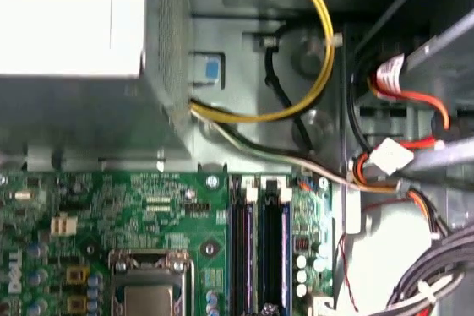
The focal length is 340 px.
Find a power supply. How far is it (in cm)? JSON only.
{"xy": [53, 29], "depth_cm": 7.4}
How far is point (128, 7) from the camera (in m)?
0.07
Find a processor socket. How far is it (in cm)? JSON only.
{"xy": [147, 308], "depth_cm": 20.6}
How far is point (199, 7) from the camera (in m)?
0.22
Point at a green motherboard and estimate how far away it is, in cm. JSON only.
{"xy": [162, 216], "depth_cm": 21.4}
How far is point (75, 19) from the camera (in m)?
0.07
